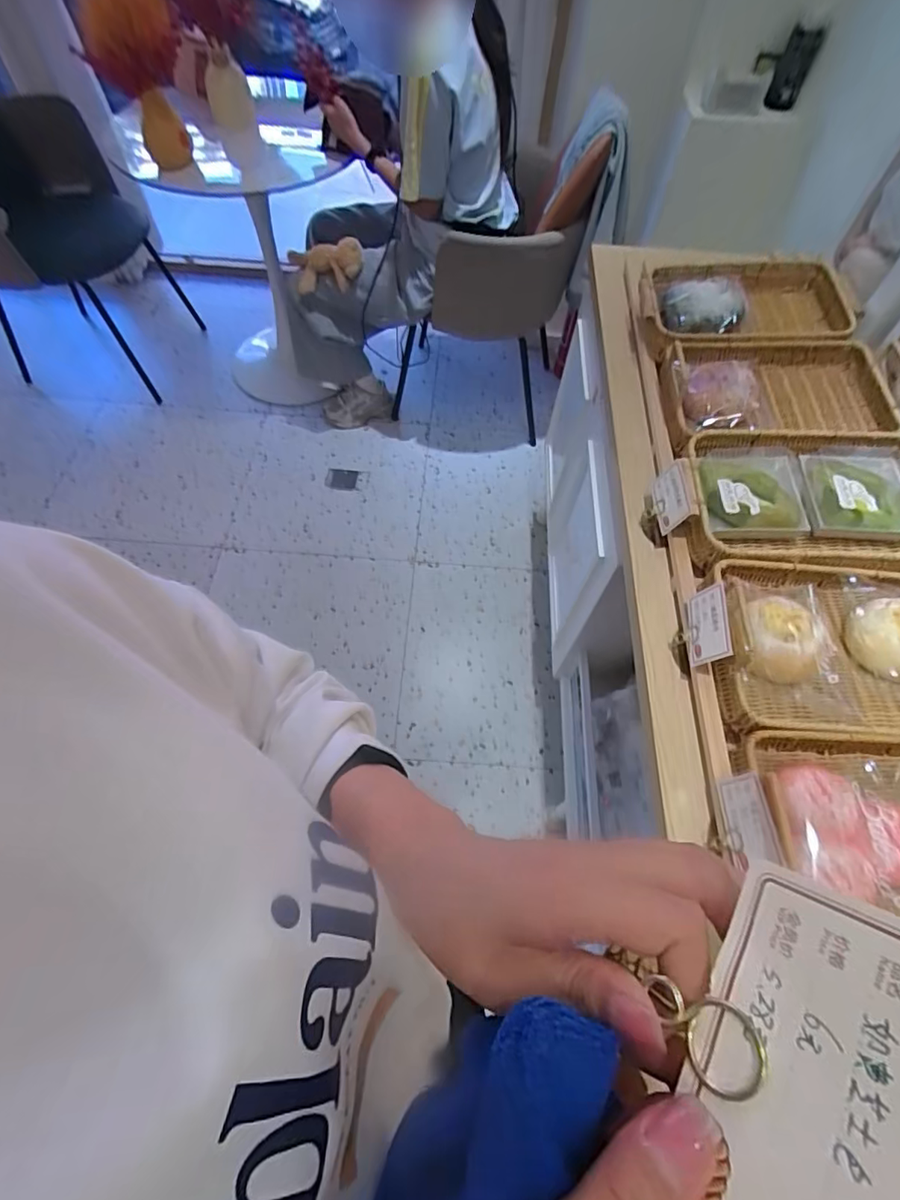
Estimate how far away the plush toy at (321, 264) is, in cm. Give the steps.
Endpoints: (290, 264), (361, 246)
Real span ~ 21.0 cm
Span in the image = sqrt((361 - 290)**2 + (264 - 246)**2) = 73 px
Focal length ~ 520 px
Depth = focal length * real span / span in the image = 520 * 21.0 / 73 = 149.6 cm
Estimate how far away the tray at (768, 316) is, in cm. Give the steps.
Endpoints: (640, 317), (844, 293)
Real span ~ 34.9 cm
Span in the image = sqrt((844 - 640)**2 + (317 - 293)**2) = 205 px
Depth = focal length * real span / span in the image = 520 * 34.9 / 205 = 88.5 cm
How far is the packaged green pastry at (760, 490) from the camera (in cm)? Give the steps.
Endpoints: (701, 495), (801, 496)
Real span ~ 13.0 cm
Span in the image = sqrt((801 - 701)**2 + (496 - 495)**2) = 100 px
Depth = focal length * real span / span in the image = 520 * 13.0 / 100 = 67.6 cm
